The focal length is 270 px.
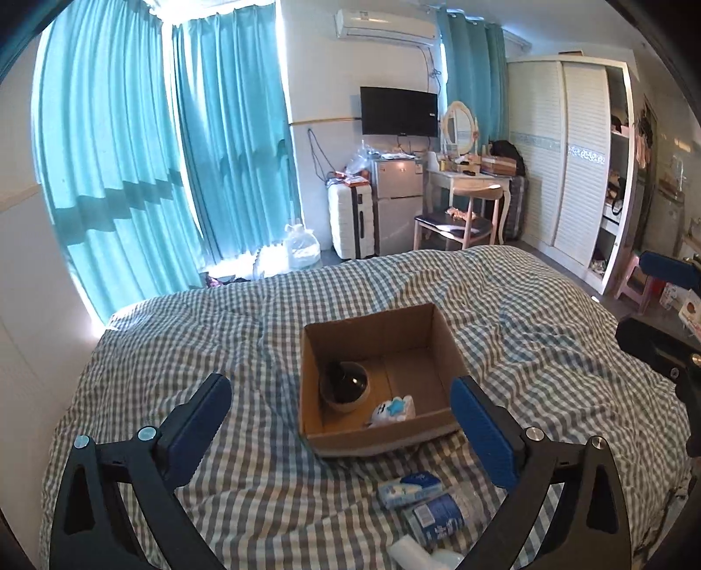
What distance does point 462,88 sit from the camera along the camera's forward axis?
176.7 cm

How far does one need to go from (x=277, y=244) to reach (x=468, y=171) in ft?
5.879

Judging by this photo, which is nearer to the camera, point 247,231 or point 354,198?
point 354,198

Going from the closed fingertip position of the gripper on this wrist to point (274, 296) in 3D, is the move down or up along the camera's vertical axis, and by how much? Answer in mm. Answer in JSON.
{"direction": "up", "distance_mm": 46}

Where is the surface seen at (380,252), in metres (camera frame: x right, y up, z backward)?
(0.329, 0.399, -2.191)

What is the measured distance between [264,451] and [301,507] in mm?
101

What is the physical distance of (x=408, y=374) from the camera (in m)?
0.445

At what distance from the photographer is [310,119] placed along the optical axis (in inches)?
71.40

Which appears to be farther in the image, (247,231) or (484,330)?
(247,231)

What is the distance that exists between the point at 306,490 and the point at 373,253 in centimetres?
196.7

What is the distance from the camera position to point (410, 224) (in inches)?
82.76

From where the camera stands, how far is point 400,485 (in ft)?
0.899

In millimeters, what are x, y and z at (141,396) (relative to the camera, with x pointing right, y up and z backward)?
(-367, -176, -377)

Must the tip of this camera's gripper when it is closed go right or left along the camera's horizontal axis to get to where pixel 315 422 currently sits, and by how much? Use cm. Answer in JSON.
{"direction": "left", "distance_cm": 3.4}

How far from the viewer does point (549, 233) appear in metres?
2.037

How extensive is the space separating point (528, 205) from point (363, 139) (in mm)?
1820

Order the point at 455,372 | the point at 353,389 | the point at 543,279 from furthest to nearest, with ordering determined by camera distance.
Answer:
the point at 543,279
the point at 353,389
the point at 455,372

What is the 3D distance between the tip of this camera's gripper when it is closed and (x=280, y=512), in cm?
24.1

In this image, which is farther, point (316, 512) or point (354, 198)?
point (354, 198)

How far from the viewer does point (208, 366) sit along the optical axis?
0.450m

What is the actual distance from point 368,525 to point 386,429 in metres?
0.129

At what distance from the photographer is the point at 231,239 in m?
2.268

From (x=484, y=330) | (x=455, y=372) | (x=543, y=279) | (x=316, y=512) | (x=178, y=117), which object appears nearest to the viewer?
(x=316, y=512)

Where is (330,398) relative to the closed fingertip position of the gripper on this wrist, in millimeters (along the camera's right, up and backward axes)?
(-16, -118, -273)

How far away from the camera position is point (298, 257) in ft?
5.639

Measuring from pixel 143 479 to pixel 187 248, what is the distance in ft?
6.654

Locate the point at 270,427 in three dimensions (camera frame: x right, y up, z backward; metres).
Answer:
(-0.106, -0.192, -0.371)
